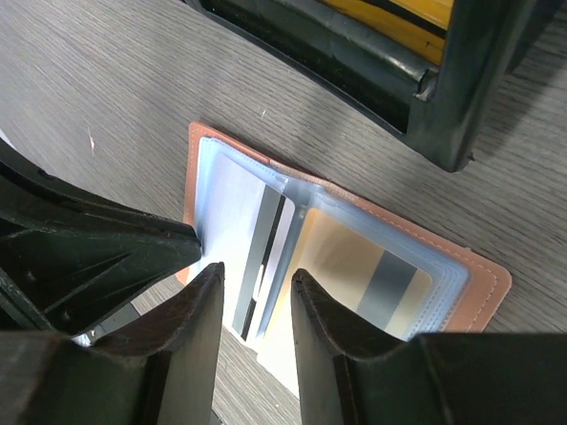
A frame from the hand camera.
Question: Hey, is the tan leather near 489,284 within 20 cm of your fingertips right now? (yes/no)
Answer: Yes.

